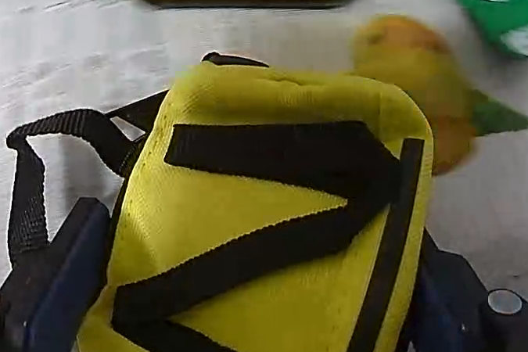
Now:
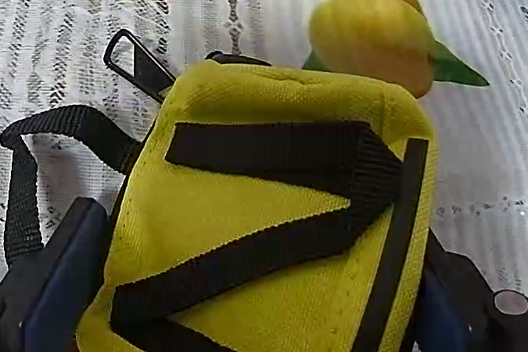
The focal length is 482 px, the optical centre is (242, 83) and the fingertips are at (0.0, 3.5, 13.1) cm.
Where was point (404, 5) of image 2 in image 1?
[435, 54]
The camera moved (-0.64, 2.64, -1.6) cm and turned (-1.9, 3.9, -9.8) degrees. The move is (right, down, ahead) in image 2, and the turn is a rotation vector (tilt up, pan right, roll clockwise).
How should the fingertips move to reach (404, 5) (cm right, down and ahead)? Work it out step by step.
Same point in image 1: (435, 54)
Lens distortion: significant, but it mostly cancels in the depth
Without the rotation = (435, 54) rotated by (1.9, -3.9, 9.8) degrees = (402, 69)
Shift in y = 69 - 5 = 64 px
Pixels from centre = 69 - 83 = -14 px
Depth = (focal length · move down - pixels from centre · move ahead) / shift = (482 · 2.64 - (-14) · (-1.6)) / 64 = (1272.48 - 22.4) / 64 = 1250.08 / 64 = 19.5 cm
Right of the camera ≈ 6.9 cm
Down from the camera ≈ -3.3 cm
Offset = (right, down, depth) - fingertips = (6.9, -3.3, 19.5) - (0.0, 3.5, 13.1) = (6.9, -6.8, 6.4) cm
Between the fingers? no
